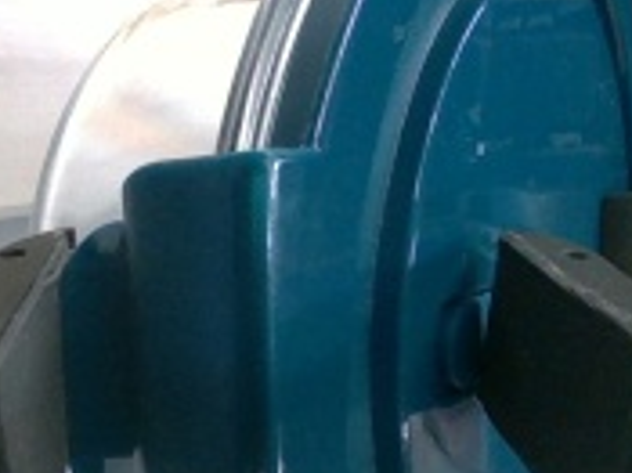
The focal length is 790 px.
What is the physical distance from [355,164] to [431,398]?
3.8 cm

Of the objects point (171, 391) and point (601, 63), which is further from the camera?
point (601, 63)

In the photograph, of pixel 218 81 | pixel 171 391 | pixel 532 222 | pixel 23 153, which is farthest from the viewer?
pixel 23 153

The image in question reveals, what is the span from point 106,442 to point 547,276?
0.191ft

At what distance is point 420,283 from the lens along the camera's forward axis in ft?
0.35

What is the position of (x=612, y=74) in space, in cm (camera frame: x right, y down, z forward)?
(6.4, -3.5, 18.2)

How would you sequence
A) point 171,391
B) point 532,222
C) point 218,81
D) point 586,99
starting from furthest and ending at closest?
1. point 586,99
2. point 532,222
3. point 218,81
4. point 171,391

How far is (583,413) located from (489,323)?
28 millimetres

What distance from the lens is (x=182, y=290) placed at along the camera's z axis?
0.08 m

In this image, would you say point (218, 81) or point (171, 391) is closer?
point (171, 391)

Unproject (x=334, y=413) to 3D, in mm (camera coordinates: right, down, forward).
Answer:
(2, 20, 88)

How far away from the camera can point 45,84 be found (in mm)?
337

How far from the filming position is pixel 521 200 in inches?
5.55

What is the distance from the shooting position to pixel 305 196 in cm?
8.4

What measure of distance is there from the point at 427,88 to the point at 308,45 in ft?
0.07

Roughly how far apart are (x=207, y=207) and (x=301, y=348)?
0.059ft

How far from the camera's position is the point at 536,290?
10.0cm

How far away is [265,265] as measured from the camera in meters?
0.08

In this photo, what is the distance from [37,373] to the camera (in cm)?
8.6

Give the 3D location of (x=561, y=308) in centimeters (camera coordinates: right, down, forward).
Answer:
(2.8, 0.9, 9.4)

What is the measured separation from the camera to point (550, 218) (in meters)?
0.16

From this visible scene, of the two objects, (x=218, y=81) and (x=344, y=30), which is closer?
(x=344, y=30)

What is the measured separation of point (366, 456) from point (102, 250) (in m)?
0.04
